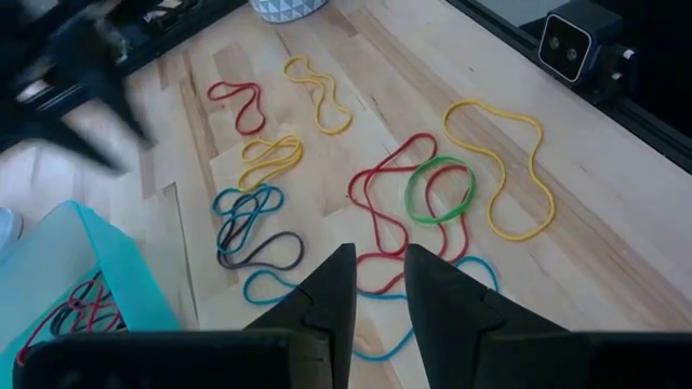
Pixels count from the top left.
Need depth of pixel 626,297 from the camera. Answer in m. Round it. 0.20 m
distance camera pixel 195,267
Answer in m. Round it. 0.32 m
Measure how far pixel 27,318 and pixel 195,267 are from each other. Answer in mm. 200 mm
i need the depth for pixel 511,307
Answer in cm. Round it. 7 cm
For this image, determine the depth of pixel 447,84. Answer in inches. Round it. 13 in
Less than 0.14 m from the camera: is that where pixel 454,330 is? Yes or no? yes
